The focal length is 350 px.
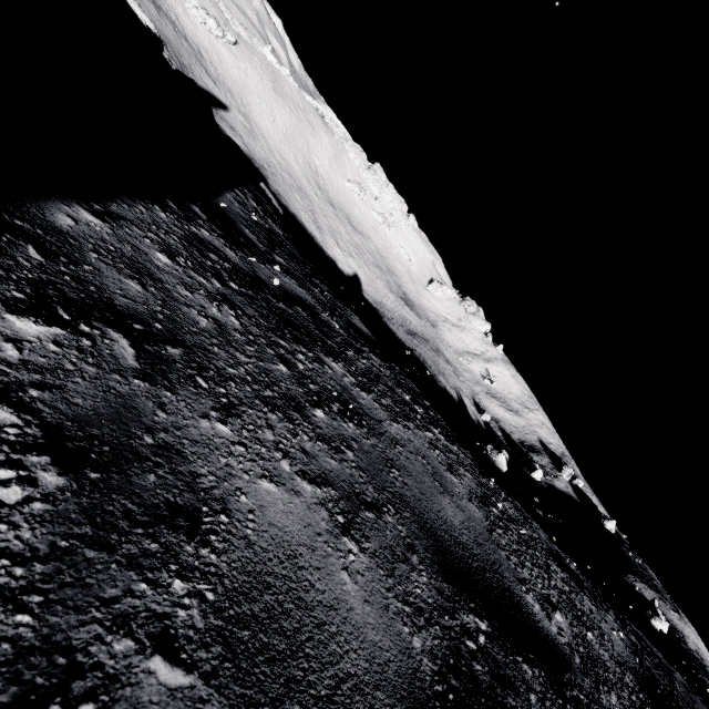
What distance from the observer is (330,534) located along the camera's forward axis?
4.54 ft

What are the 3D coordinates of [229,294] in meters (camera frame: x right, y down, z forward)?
(-0.82, -0.40, 2.35)

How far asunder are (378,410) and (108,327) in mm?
1994

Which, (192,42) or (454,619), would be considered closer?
(454,619)

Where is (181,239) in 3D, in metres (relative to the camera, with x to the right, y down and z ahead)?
(-1.17, -0.78, 2.40)

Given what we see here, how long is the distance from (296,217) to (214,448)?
84484 mm

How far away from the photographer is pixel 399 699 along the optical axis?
1.08m

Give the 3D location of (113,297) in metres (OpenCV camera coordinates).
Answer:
(-0.98, -0.23, 1.44)

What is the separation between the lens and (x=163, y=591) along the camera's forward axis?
32.3 inches

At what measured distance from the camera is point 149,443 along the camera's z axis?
1.07 metres

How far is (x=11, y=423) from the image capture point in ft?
2.75

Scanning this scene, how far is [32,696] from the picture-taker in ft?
1.89

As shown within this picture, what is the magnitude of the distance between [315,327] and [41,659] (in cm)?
275

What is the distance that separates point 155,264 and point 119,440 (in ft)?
3.99

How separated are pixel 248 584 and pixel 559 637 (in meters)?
2.49

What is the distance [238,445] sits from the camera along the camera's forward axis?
136 centimetres

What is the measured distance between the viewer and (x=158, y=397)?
124 centimetres

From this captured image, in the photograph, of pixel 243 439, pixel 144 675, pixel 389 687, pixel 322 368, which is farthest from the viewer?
pixel 322 368

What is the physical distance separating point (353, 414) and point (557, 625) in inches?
81.2

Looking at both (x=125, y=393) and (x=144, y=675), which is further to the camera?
(x=125, y=393)

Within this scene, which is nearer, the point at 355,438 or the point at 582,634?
the point at 355,438

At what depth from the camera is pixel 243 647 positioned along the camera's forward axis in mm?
860

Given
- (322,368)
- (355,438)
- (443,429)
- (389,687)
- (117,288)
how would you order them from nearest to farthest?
1. (389,687)
2. (117,288)
3. (355,438)
4. (322,368)
5. (443,429)
